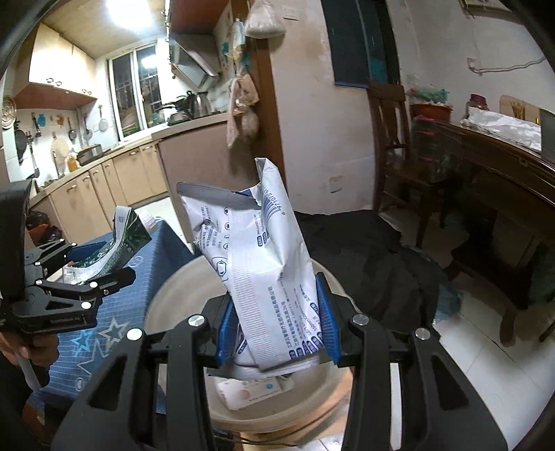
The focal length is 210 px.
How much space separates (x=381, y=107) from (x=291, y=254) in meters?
1.329

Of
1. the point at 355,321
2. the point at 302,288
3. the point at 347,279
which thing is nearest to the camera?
the point at 355,321

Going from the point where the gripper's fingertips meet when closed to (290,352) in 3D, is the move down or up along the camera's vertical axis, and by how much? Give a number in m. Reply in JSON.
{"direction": "down", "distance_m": 0.024}

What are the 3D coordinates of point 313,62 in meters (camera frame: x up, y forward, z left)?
(0.799, 0.782, -0.162)

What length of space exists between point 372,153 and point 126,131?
3002 mm

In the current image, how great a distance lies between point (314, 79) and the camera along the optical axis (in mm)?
831

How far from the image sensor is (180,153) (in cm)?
98.3

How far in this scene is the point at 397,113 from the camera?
1.102 metres

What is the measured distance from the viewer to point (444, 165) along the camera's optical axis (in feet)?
3.436

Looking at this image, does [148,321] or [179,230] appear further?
[179,230]

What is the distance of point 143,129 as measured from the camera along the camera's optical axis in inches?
88.62

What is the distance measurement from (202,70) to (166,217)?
142.8 centimetres

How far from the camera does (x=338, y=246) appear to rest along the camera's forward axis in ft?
3.008

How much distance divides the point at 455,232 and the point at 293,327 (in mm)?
1477

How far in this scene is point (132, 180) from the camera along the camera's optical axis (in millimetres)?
2088

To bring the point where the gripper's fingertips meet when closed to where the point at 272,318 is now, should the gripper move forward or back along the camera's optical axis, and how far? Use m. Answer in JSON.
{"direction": "back", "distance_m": 0.034}

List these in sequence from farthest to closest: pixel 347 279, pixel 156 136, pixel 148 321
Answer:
pixel 156 136 → pixel 347 279 → pixel 148 321

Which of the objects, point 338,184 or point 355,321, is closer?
point 355,321

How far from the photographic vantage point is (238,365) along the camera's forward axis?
9.1 cm

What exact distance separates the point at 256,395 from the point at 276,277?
323 millimetres

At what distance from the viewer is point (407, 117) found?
3.761ft

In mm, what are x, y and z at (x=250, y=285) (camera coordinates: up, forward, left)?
(-27, 99, 14)

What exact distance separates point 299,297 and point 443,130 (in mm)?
644

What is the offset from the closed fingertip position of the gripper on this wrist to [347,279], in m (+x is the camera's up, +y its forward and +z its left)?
(-0.145, 0.586, -0.241)

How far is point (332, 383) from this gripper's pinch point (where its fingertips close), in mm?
103

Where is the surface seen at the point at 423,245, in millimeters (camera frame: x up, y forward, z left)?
(-98, 1019, -826)

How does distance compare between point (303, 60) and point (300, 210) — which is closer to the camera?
point (303, 60)
